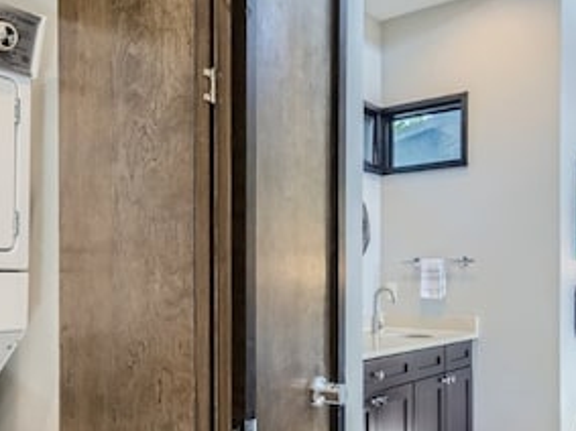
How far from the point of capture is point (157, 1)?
1.15m

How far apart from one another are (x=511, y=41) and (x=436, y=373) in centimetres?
202

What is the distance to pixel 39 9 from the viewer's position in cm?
147

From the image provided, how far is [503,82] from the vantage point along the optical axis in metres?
4.19

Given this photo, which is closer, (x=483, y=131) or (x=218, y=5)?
(x=218, y=5)

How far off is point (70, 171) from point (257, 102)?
1.38 feet

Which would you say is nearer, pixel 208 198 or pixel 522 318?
pixel 208 198

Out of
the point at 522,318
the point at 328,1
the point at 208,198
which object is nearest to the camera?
the point at 208,198

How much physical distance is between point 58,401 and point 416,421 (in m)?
2.43

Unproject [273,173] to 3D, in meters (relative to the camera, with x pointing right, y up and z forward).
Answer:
(-0.04, 0.08, 1.36)

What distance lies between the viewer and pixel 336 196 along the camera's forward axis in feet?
5.29

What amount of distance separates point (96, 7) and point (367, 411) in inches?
87.2

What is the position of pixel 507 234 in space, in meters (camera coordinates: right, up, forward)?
(1.28, -0.14, 4.09)

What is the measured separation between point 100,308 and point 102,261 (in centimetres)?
9

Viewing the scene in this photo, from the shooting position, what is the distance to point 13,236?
1314mm

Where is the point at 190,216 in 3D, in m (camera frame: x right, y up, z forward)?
(-0.17, 0.00, 1.08)

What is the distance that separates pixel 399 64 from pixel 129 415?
151 inches

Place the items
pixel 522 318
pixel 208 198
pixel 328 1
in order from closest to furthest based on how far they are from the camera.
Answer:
pixel 208 198 → pixel 328 1 → pixel 522 318

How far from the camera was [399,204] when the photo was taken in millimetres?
4515

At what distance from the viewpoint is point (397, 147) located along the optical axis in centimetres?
460

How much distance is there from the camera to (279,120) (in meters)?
1.40

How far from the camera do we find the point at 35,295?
4.70ft

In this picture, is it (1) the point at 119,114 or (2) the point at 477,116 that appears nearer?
(1) the point at 119,114
